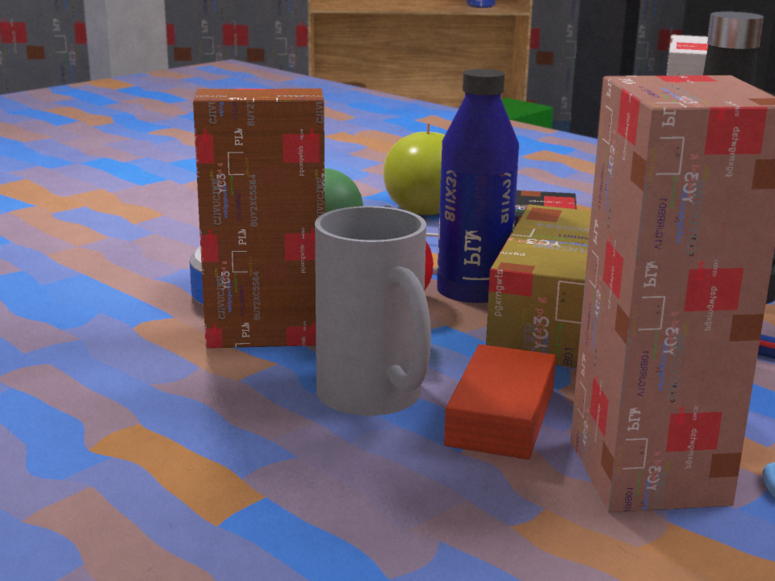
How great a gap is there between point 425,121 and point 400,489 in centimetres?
84.5

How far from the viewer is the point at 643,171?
503 millimetres

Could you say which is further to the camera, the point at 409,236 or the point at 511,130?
the point at 511,130

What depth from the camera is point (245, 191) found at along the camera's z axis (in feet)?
2.32

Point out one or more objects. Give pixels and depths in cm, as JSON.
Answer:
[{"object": "bottle", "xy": [476, 188], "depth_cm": 79.6}]

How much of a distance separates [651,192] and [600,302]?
8.6cm

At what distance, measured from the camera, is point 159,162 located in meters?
1.18

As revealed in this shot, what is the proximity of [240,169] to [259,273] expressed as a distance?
0.07m

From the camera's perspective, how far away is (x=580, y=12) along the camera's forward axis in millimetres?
3612

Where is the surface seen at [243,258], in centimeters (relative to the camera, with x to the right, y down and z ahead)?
(-9.6, -2.1, 72.5)

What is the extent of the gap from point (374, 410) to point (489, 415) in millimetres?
81

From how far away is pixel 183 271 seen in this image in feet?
2.89

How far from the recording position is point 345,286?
0.64 m

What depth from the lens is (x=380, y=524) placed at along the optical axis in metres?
0.56

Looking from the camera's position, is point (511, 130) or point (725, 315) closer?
point (725, 315)

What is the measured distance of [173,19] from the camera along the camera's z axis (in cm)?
417.3

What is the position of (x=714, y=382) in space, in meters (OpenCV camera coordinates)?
(0.164, 0.046, 0.548)

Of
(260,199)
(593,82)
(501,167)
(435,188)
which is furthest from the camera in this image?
(593,82)
